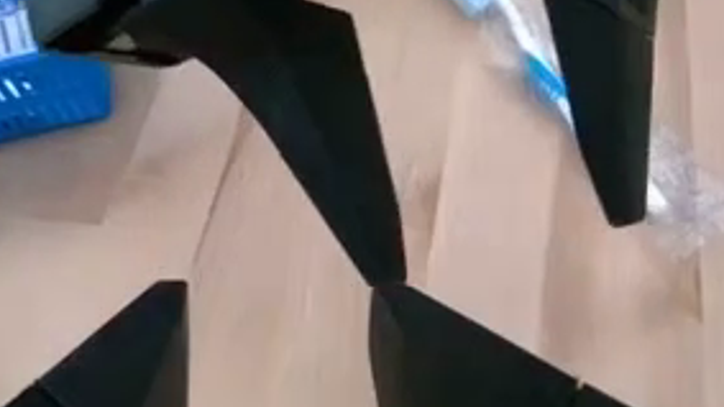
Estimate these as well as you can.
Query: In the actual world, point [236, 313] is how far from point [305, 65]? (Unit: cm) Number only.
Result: 15.8
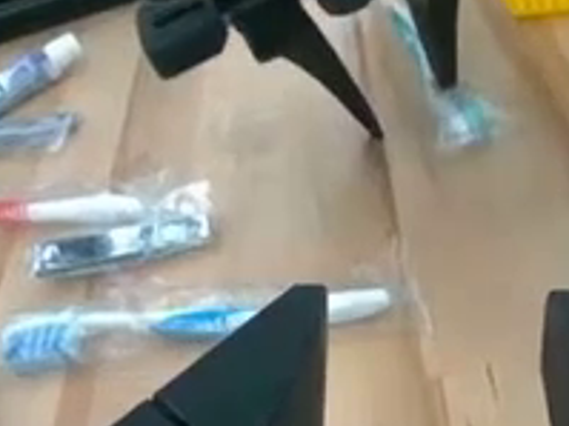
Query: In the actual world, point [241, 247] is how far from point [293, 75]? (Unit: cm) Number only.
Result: 13.1
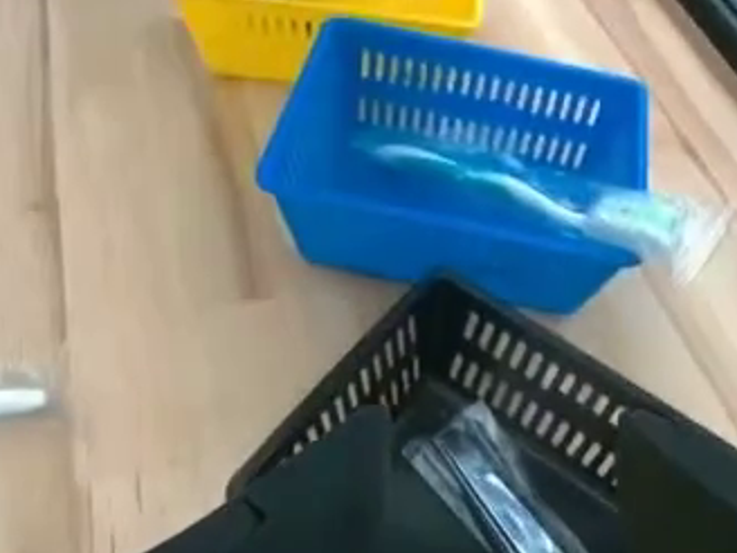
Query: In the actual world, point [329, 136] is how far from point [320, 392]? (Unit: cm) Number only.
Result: 15.3
